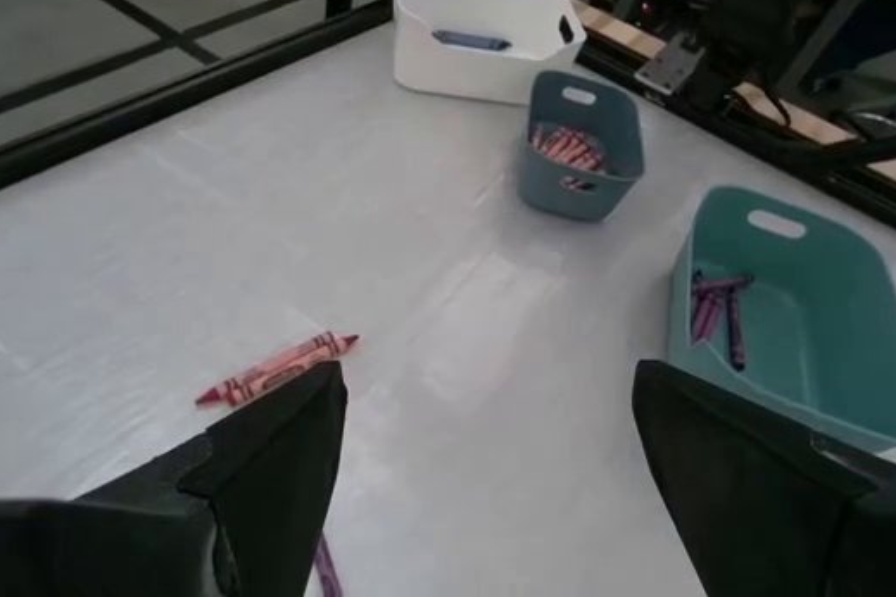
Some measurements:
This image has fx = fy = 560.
If the gripper and the pink crayon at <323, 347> were listed in the camera's left-to-right order, would the pink crayon come last?
no
To push the pink crayon away from the gripper, which side of it should your hand go on, right or left, as seen from the camera?
right
If this photo were printed as a transparency, would the teal tray at <831, 373> appear on the left or right when viewed face-down?
left
